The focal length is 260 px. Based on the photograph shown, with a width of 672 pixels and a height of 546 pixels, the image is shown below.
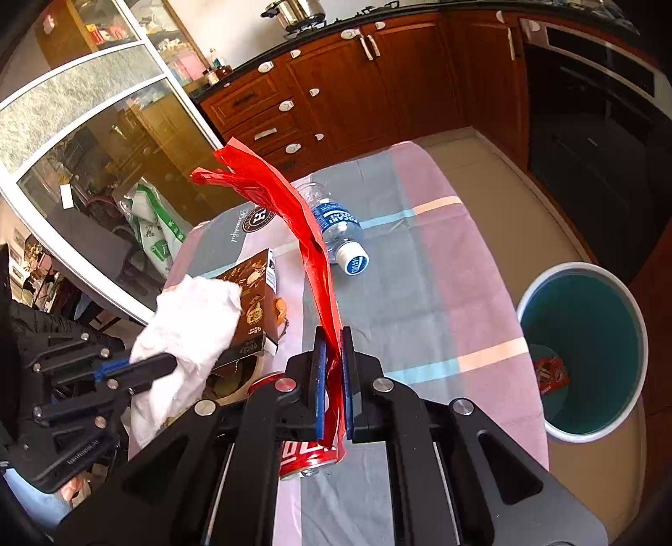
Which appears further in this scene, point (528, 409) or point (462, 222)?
point (462, 222)

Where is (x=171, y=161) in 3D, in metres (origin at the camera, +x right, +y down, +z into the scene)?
(-0.625, -0.423, 0.801)

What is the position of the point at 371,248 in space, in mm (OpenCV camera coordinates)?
(49, -28, 318)

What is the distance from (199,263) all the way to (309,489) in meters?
0.44

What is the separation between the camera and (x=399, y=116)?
3.501 feet

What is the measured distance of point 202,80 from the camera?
99.1cm

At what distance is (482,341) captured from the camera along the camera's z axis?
202 millimetres

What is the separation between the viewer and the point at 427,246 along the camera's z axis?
0.29 m

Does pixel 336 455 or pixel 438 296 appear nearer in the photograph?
pixel 336 455

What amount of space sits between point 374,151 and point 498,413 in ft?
4.22

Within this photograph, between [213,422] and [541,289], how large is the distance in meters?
0.36

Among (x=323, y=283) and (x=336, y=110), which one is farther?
(x=336, y=110)

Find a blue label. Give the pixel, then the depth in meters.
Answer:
(334,218), 0.282 meters

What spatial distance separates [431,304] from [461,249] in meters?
0.08

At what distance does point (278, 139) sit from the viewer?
114.1 centimetres

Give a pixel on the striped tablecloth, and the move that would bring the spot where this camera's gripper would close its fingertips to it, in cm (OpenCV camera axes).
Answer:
(420, 261), offset (9.8, -4.8, 15.0)

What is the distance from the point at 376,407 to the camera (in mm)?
73

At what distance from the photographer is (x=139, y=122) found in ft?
2.10

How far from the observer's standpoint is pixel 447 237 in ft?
0.92

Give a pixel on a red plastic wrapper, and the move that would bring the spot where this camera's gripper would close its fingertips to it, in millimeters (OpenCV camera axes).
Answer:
(294, 210), offset (-17, -62, -20)
